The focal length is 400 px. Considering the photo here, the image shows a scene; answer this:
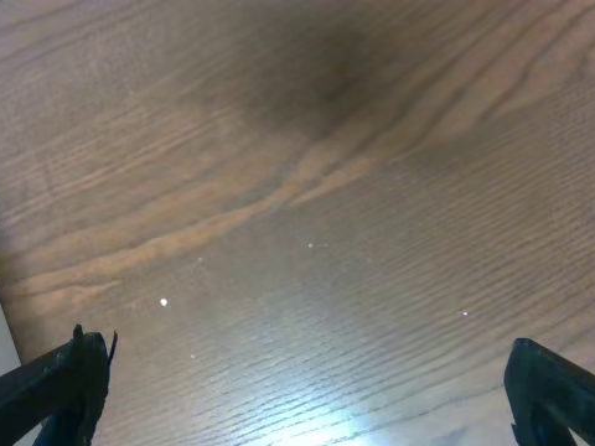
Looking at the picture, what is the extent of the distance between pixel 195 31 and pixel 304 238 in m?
0.181

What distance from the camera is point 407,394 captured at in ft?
0.876

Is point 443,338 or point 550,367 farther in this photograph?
point 443,338

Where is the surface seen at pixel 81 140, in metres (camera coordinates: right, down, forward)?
(-0.169, -0.064, 0.316)

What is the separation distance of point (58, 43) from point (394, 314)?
0.336m

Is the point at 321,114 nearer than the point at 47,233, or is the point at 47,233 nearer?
the point at 321,114

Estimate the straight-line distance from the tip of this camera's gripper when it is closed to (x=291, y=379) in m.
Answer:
0.198

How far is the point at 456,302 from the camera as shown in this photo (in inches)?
10.52

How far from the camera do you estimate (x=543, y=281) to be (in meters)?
0.260

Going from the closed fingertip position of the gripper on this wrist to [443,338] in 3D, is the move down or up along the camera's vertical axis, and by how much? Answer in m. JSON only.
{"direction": "down", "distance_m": 0.043}

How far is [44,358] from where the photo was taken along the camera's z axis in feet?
0.257

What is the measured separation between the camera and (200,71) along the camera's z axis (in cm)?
30.6

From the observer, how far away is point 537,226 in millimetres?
263

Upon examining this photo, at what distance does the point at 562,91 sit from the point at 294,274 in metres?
0.223

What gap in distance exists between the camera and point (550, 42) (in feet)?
0.890

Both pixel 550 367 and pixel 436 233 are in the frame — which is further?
pixel 436 233

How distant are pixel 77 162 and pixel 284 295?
0.192m

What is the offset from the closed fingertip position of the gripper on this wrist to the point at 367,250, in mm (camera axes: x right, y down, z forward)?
(47, -15, 183)

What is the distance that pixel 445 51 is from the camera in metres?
0.281

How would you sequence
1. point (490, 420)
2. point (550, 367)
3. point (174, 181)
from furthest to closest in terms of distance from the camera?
point (174, 181)
point (490, 420)
point (550, 367)

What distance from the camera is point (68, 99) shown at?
1.052 ft

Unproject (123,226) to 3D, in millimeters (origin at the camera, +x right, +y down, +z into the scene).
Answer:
(-131, 2, 305)

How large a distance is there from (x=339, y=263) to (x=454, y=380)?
0.109 metres

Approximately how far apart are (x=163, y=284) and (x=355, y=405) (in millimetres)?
161

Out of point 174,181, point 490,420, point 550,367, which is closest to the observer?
point 550,367

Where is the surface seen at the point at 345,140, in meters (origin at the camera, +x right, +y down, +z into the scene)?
(0.034, -0.059, 0.286)

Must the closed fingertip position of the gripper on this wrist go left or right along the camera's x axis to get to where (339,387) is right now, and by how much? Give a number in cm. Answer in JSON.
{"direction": "right", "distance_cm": 2.7}
